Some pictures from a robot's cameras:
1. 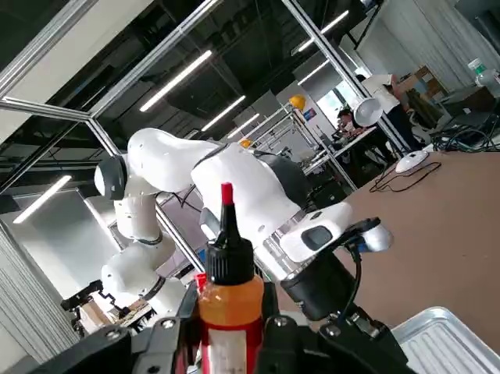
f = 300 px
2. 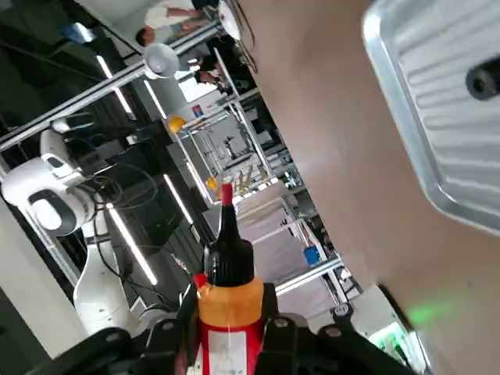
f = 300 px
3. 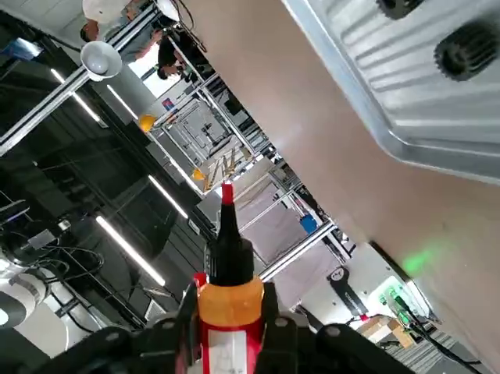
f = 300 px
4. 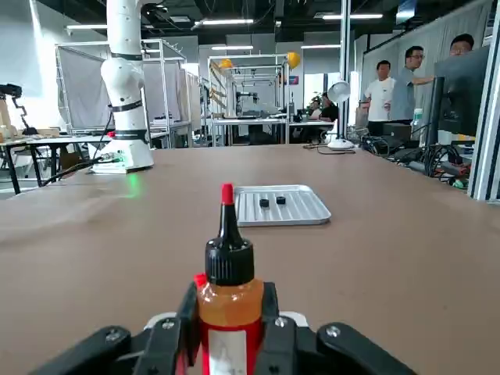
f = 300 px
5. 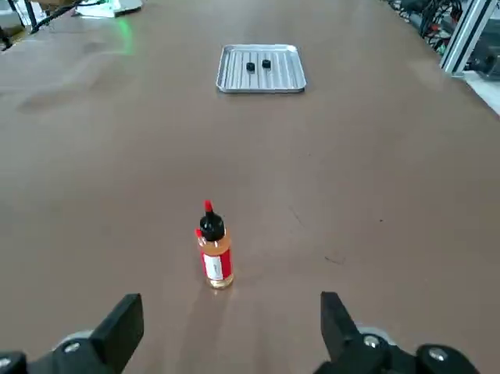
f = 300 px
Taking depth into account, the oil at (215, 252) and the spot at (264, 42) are 76.3 cm apart.
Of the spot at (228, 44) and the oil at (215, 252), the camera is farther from the spot at (228, 44).
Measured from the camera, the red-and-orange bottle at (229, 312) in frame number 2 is 12.1 cm away.
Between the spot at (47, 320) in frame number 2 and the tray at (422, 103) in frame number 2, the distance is 301.6 cm.
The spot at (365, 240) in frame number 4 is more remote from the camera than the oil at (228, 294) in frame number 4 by 36.7 cm.
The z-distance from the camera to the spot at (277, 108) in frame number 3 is 66.0 cm.
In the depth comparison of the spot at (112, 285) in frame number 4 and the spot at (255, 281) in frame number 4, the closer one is the spot at (255, 281) in frame number 4.
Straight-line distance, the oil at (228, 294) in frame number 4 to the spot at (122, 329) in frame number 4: 4.1 cm.
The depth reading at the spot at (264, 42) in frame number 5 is 87.4 cm.
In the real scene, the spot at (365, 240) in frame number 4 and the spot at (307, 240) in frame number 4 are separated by 9.5 cm, point to point.
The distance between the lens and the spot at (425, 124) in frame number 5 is 57.3 cm.
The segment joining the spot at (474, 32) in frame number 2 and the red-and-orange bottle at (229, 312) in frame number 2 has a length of 20.7 cm.
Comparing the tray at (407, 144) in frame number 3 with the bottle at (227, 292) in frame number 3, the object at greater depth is the tray.
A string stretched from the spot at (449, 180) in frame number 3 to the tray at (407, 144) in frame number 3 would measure 4.3 cm.
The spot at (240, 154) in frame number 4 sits 148.8 cm from the camera.
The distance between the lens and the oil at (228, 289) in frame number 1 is 12.4 cm.
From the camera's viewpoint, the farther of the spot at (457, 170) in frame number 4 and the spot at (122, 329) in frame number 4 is the spot at (457, 170) in frame number 4.
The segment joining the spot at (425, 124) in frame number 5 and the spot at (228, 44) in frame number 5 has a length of 57.8 cm.
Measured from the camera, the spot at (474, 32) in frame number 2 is 17.7 cm away.
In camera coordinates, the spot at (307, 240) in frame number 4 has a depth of 50.1 cm.
